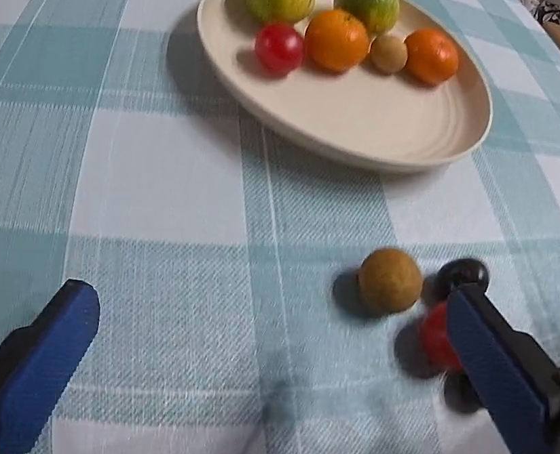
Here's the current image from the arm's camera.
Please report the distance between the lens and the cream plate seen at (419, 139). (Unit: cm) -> about 26.6 cm
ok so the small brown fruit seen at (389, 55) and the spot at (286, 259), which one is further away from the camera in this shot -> the small brown fruit seen at (389, 55)
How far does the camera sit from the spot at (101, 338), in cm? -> about 16.2 cm
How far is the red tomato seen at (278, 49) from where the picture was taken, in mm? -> about 244 mm
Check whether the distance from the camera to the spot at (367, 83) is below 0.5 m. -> yes
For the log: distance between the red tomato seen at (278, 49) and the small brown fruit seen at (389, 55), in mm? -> about 89 mm
